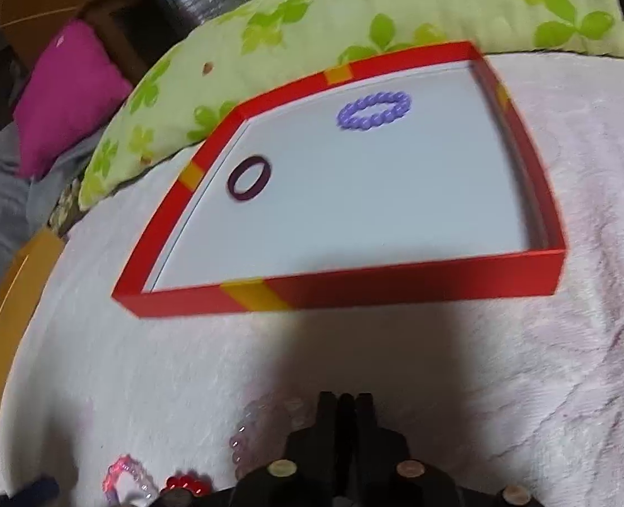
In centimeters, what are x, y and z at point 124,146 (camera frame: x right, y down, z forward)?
(-29.8, -18.1, 47.3)

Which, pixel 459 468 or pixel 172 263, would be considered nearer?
pixel 459 468

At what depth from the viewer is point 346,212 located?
198 mm

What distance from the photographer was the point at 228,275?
0.209m

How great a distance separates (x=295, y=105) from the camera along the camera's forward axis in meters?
0.350

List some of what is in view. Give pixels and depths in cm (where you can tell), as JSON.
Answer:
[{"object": "dark ring", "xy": [249, 178]}, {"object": "purple bead bracelet", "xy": [375, 111]}, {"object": "red tray", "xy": [335, 293], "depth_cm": 14.9}]

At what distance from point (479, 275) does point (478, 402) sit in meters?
0.048

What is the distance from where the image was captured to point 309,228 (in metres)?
0.201

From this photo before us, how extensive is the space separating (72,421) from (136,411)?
0.100m

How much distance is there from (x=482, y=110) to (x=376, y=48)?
0.167 meters

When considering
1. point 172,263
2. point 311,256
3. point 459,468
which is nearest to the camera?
point 459,468

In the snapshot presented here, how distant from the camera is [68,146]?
69.0cm

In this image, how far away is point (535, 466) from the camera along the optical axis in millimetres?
81

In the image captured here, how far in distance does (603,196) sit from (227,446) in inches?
9.40

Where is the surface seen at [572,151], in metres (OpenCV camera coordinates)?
(0.162, -0.074, 0.166)

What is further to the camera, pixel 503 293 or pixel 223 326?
pixel 223 326

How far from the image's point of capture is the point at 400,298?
142mm

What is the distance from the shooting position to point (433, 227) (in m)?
0.164
